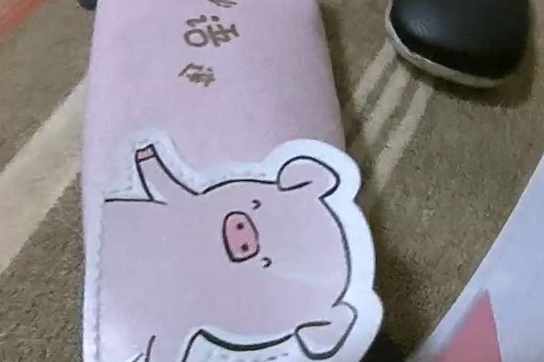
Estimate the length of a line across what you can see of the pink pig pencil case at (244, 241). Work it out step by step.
Physical size ~ 6.0 cm
Edges: (83, 241), (372, 241)
Apparent size = 372 - 83 = 289 px
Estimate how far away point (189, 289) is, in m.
0.082
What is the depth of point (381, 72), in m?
0.163
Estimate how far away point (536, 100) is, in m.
0.152
